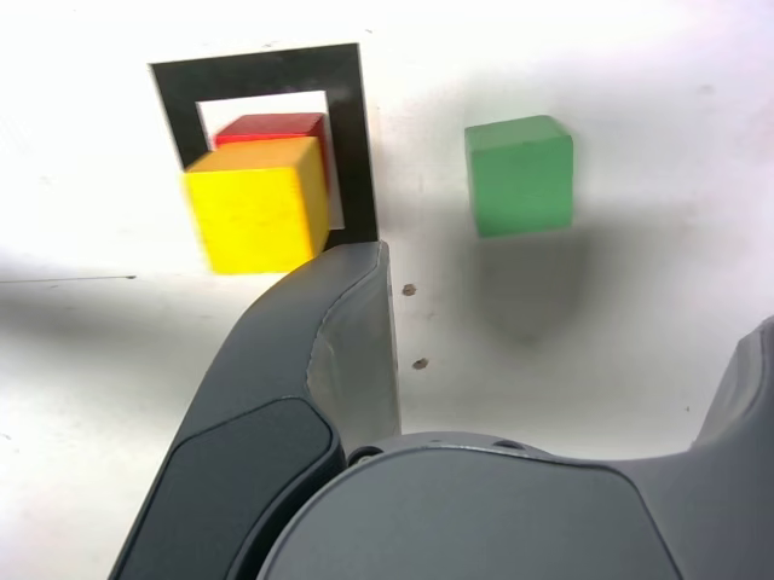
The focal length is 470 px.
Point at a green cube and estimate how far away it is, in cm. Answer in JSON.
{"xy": [521, 177], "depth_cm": 19.5}
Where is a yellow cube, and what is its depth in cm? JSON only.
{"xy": [258, 202], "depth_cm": 16.3}
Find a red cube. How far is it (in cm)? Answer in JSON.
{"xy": [273, 125], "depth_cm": 20.5}
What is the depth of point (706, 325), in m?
0.274
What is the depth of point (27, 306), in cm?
29.5
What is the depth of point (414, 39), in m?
0.205
